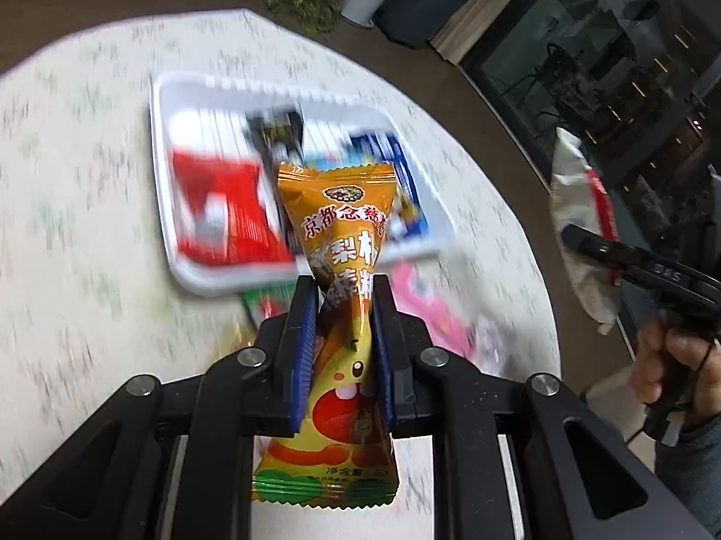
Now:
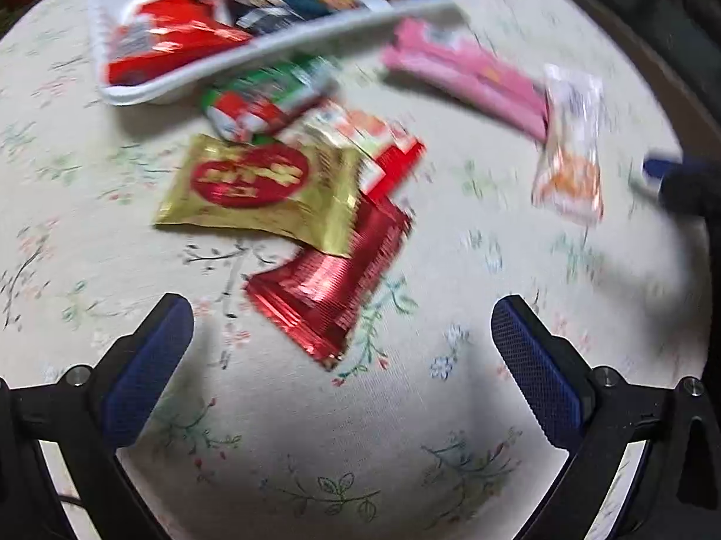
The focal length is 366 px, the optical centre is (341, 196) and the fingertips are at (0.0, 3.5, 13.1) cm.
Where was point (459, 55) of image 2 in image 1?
[429, 307]
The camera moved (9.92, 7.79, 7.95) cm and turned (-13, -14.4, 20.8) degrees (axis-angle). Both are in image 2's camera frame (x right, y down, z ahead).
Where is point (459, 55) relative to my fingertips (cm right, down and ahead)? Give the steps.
Match in image 1: (429, 307)
Lens distortion: too large to triangulate
Depth by eye ~ 23.5 cm
Right of the camera ~ 8.3 cm
Down from the camera ~ -10.0 cm
Offset = (right, down, depth) - fingertips = (8.3, -10.0, 23.5) - (0.0, 3.5, 13.1) = (8.3, -13.5, 10.4) cm
Would the fingertips close on that exact spot? no
